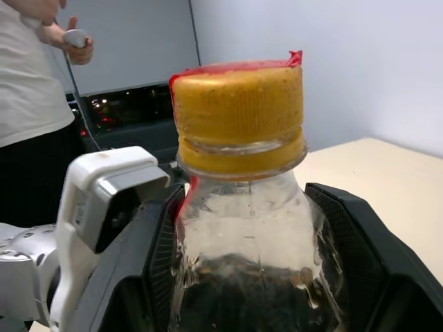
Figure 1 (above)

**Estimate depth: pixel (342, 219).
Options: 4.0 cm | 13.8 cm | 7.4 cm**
7.4 cm

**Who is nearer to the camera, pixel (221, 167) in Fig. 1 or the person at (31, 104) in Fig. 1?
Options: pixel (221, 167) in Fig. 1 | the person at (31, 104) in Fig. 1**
pixel (221, 167) in Fig. 1

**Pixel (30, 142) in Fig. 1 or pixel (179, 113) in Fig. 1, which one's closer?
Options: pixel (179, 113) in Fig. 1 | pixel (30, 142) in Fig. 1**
pixel (179, 113) in Fig. 1

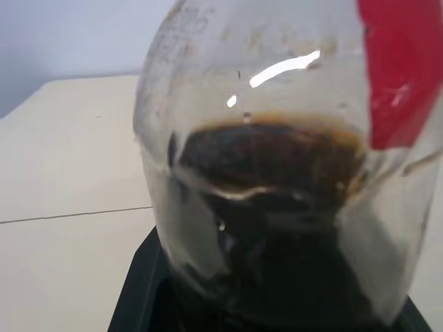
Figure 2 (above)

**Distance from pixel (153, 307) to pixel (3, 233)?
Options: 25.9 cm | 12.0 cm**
25.9 cm

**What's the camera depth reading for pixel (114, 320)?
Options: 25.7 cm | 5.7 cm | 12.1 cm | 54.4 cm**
5.7 cm

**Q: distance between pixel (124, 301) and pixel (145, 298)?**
0.5 cm

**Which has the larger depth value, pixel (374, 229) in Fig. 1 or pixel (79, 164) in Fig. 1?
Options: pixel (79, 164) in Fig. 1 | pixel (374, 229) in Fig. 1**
pixel (79, 164) in Fig. 1

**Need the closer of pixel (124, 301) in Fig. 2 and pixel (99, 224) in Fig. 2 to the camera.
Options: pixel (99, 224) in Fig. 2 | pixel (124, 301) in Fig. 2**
pixel (124, 301) in Fig. 2

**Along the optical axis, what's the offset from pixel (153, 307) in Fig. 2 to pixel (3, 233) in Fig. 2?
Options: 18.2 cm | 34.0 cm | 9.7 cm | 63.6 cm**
18.2 cm

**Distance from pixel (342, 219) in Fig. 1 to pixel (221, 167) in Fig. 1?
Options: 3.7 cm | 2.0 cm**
3.7 cm

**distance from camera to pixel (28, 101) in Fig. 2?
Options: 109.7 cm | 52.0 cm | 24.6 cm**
52.0 cm

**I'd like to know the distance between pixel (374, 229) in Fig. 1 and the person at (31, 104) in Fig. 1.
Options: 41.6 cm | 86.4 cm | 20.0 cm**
86.4 cm

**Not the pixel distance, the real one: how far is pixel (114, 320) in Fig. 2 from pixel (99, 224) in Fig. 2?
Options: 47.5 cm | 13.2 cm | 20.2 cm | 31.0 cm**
20.2 cm

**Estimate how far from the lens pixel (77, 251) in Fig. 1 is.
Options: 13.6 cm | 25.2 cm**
13.6 cm

